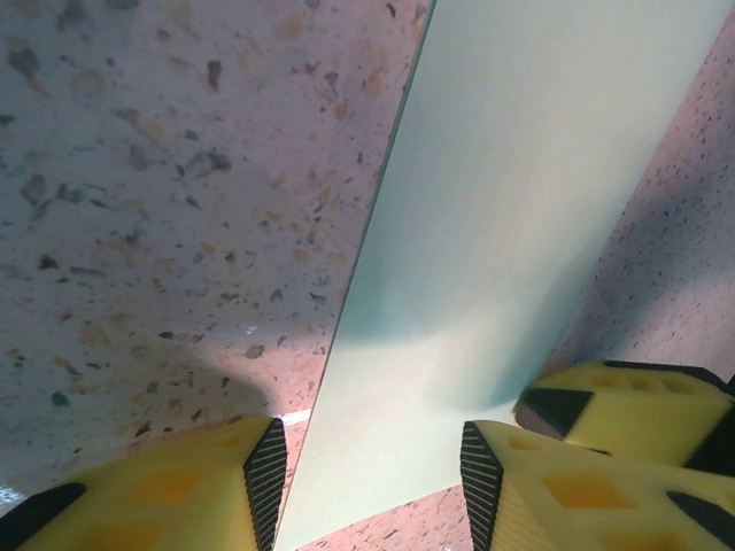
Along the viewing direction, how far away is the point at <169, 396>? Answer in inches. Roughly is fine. 3
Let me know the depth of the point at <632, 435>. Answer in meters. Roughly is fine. 0.15
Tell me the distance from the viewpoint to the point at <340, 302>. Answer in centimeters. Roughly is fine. 9
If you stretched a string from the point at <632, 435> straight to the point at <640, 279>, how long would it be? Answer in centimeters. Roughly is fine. 6
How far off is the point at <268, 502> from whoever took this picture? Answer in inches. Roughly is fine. 3
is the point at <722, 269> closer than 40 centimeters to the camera Yep.
